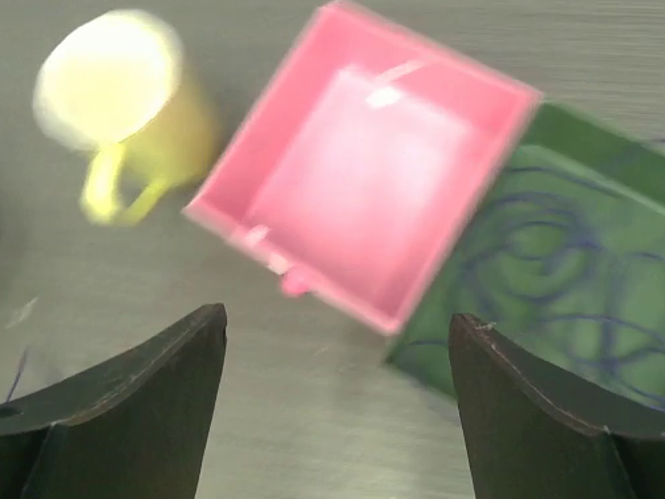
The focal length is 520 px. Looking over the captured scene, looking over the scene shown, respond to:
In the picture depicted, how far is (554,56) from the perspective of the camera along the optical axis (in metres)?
0.390

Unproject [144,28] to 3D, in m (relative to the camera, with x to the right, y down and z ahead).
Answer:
(-0.114, -0.134, 0.318)

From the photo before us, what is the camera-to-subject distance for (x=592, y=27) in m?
0.391

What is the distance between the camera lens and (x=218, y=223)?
1.059ft

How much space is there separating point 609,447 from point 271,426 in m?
0.321

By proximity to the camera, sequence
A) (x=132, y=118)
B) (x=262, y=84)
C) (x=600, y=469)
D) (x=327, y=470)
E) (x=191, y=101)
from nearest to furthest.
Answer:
(x=600, y=469)
(x=132, y=118)
(x=191, y=101)
(x=327, y=470)
(x=262, y=84)

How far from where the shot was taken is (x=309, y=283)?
334 mm

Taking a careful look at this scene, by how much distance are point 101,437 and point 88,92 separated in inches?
11.67

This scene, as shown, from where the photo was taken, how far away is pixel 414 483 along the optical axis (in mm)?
334

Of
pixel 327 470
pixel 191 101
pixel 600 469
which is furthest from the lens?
pixel 327 470

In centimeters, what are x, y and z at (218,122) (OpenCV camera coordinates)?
(-8.1, -9.0, 37.2)

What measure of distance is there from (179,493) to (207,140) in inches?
11.16

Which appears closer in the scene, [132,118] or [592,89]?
[132,118]

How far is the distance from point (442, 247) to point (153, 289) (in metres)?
0.216

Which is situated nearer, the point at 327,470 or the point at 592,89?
the point at 327,470

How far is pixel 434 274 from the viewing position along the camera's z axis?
359 mm

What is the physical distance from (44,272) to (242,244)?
0.160 meters

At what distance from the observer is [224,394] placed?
1.199 ft

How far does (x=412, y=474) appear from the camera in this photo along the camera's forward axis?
33.5 centimetres

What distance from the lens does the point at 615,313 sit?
0.338 metres

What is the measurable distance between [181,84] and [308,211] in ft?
0.412

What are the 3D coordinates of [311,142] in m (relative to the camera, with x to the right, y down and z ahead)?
(-0.016, -0.081, 0.397)

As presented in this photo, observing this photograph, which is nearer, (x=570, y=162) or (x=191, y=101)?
(x=191, y=101)
